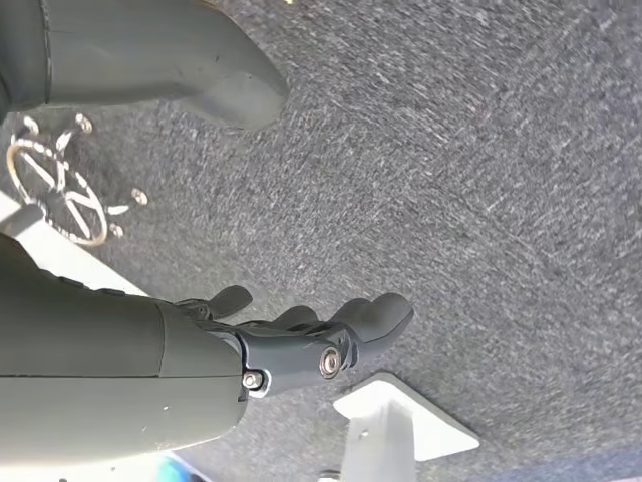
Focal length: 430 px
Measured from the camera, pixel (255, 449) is 196.0cm away.
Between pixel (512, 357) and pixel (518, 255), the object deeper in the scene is pixel (512, 357).
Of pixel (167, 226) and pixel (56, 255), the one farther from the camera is pixel (56, 255).
